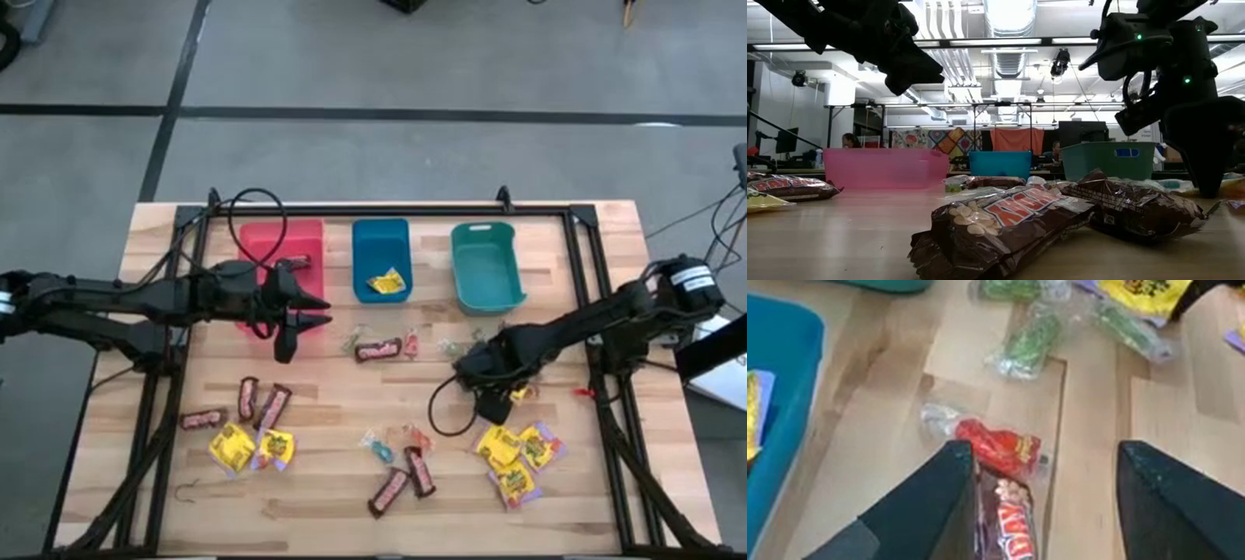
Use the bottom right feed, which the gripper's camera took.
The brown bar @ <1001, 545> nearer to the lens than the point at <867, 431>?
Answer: Yes
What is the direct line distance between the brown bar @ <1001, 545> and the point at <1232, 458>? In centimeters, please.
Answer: 16.9 cm
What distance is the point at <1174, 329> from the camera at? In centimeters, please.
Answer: 45.5 cm
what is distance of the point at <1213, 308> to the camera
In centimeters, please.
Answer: 48.3 cm
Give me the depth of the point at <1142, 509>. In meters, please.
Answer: 0.094 m
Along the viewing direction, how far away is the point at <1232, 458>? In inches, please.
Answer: 15.0 in
